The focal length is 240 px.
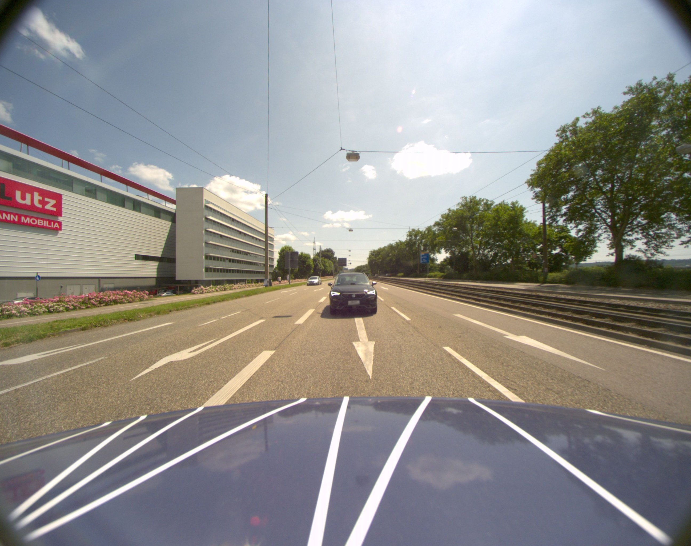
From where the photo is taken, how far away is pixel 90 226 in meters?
52.2

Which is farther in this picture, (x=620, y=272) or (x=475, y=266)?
(x=475, y=266)

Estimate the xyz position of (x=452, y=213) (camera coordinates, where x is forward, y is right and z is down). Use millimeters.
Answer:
(48878, 21179, -12425)

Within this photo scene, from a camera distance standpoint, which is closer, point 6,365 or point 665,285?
point 6,365

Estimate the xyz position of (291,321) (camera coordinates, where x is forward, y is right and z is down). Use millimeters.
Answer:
(8790, -2004, 1673)

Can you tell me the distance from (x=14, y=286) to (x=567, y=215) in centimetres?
8058

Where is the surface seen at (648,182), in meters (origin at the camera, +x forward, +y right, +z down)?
(22.12, 27.46, -8.46)

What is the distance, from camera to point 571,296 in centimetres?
1405

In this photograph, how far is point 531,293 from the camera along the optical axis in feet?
55.6

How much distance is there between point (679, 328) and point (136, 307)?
2199cm

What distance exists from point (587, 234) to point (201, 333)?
35.4 m

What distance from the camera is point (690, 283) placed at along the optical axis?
59.0 feet

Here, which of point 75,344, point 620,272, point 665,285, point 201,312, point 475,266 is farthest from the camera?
point 475,266

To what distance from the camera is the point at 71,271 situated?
4882cm

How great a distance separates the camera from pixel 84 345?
21.3ft

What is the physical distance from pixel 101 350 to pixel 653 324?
1524cm

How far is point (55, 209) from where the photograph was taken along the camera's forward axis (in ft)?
150

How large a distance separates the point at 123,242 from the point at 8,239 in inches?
788

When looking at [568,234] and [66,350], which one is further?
[568,234]

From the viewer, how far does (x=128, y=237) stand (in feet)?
201

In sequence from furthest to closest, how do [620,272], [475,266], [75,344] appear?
[475,266] > [620,272] > [75,344]

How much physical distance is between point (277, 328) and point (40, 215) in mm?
65700

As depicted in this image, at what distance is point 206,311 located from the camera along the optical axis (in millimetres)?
12474
